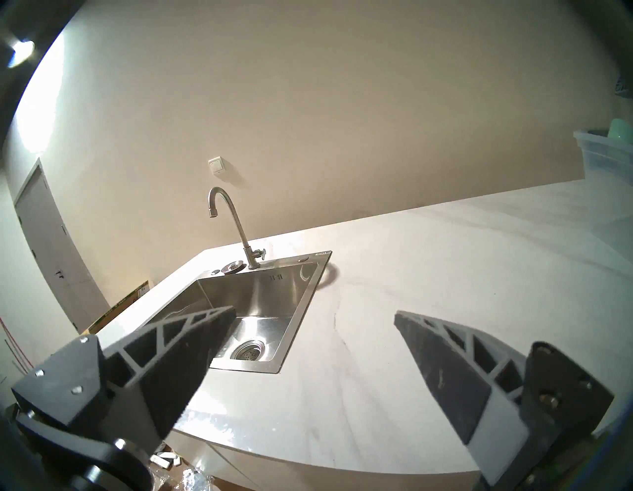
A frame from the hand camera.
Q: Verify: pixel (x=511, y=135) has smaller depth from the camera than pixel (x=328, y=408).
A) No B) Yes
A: A)
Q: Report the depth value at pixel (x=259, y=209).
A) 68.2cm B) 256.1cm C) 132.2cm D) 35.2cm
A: C)
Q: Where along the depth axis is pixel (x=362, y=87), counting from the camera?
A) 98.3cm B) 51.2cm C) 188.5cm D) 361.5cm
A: A)
